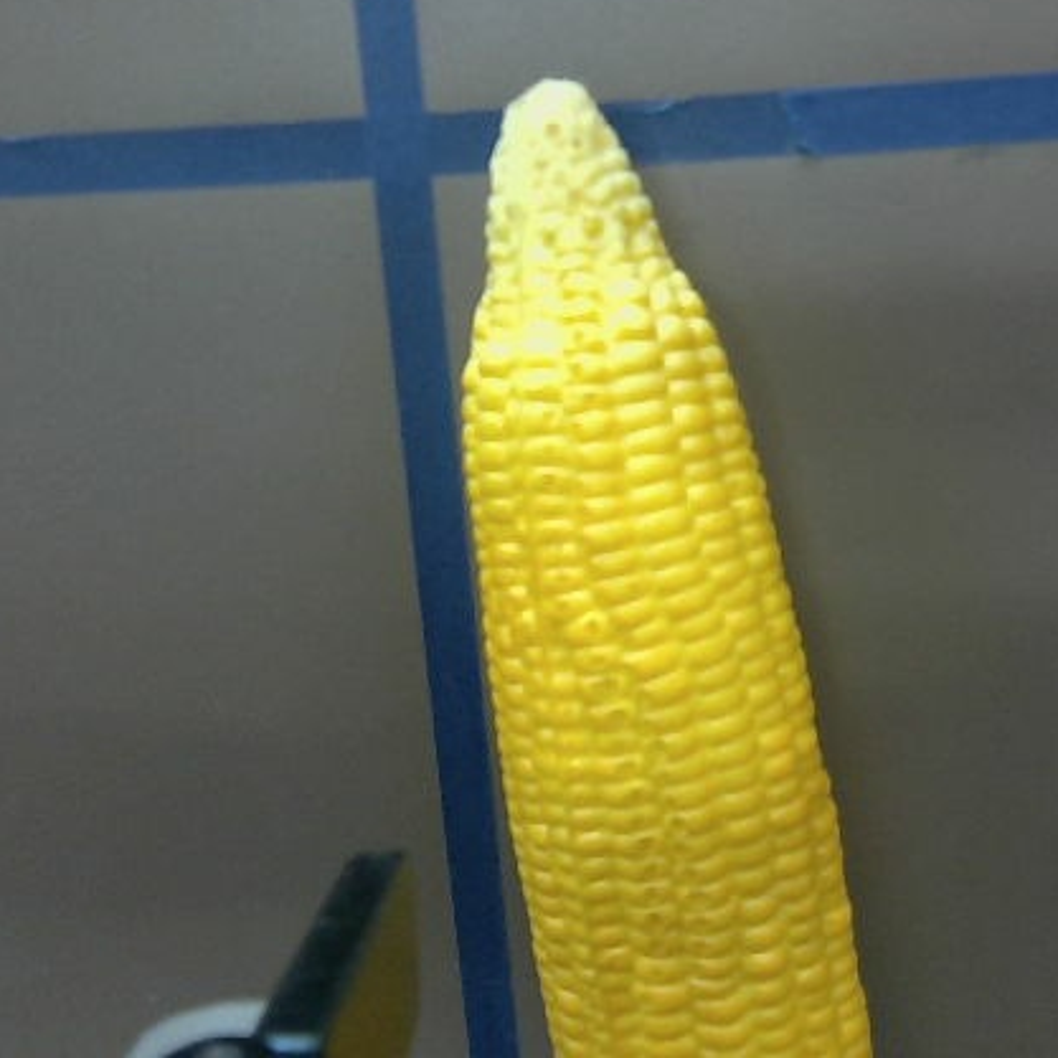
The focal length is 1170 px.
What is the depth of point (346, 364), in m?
0.199
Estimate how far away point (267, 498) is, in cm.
20.5
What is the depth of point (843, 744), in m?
0.206
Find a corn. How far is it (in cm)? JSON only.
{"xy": [673, 823], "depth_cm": 16.3}
